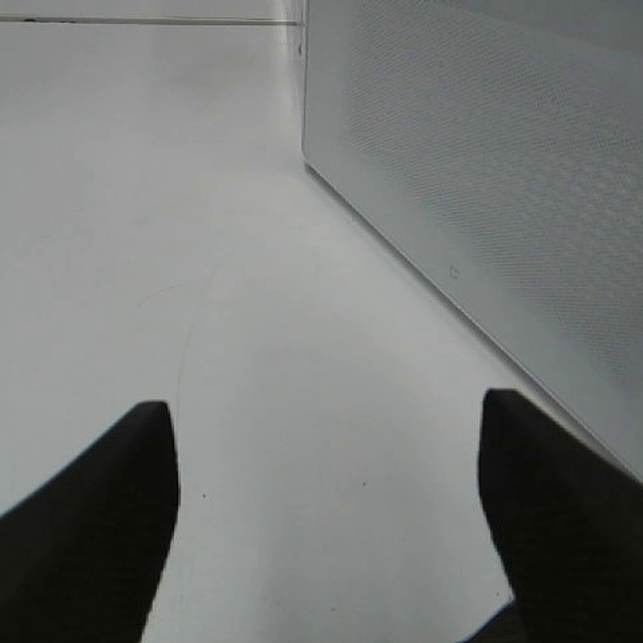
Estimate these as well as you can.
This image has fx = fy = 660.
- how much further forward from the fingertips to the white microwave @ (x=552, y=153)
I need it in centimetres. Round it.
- 20 centimetres
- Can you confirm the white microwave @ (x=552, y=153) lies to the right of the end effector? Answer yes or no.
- yes
